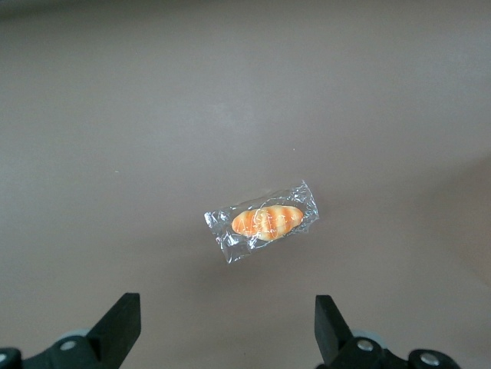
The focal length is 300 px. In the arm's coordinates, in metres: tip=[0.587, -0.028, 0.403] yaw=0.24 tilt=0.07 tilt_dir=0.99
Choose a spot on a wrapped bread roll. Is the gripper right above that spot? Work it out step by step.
Wrapped bread roll: pixel (265, 221)
Where the gripper would land: (229, 190)
Offset right in the picture ≈ 0.066 m
Offset up in the picture ≈ -0.056 m
Picture right, in the arm's axes = (cos(yaw), sin(yaw)) = (cos(0.24), sin(0.24)) = (0.971, 0.238)
Picture up, in the arm's axes = (-sin(yaw), cos(yaw)) = (-0.238, 0.971)
Move = offset right × picture right + offset up × picture up = 0.066 × (0.971, 0.238) + (-0.056) × (-0.238, 0.971) = (0.077, -0.039) m
New position = tip + move = (0.587, -0.028) + (0.077, -0.039) = (0.664, -0.067) m
Distance to move = √(0.077² + (-0.039)²) = 0.086 m
Lined up (within 0.02 m)? 0.086 ≥ 0.02, so no
